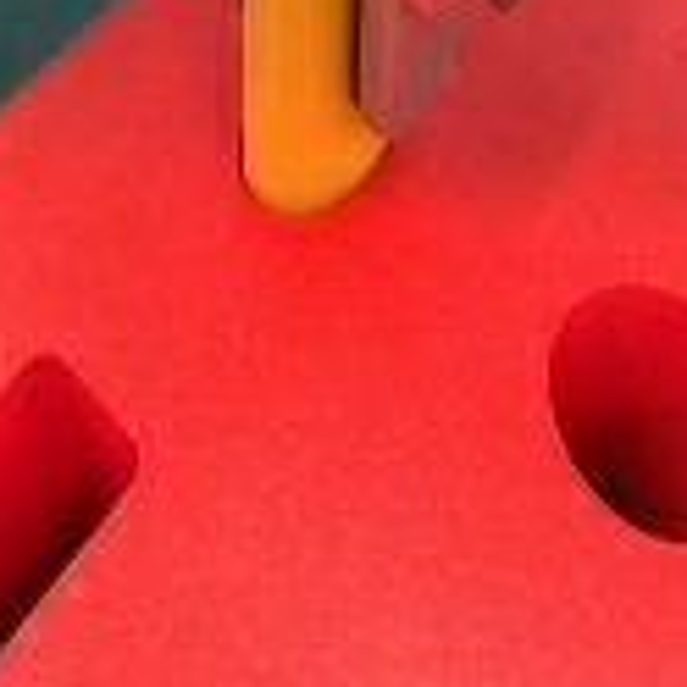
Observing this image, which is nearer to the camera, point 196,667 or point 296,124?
point 196,667

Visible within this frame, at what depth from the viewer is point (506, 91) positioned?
0.170 metres

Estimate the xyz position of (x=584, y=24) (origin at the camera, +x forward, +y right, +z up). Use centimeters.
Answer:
(18.0, 5.1, 5.0)

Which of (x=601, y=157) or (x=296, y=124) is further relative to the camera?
(x=601, y=157)

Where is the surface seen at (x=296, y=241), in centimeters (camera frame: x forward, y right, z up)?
(15.0, -0.8, 1.4)

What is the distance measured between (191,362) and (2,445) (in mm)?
32

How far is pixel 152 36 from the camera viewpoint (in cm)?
16.8

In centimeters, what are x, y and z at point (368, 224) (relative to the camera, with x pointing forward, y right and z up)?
(15.3, 0.4, 1.6)

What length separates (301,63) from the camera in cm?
13.1

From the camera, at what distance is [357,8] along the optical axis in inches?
5.02

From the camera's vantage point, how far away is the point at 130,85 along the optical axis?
0.532ft

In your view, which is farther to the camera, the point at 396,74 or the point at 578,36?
the point at 578,36

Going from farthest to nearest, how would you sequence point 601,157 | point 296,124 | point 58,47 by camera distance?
point 58,47, point 601,157, point 296,124

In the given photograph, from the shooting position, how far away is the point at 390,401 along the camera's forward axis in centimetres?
13.9

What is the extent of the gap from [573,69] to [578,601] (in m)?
0.084

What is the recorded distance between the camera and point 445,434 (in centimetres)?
13.7

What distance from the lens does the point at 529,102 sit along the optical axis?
0.169 meters

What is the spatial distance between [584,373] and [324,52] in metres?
0.068

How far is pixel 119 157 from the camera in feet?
0.506

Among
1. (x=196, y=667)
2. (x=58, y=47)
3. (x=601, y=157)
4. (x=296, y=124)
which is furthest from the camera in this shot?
(x=58, y=47)

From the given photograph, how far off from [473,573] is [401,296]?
37 millimetres

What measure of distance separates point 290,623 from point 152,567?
0.020 meters
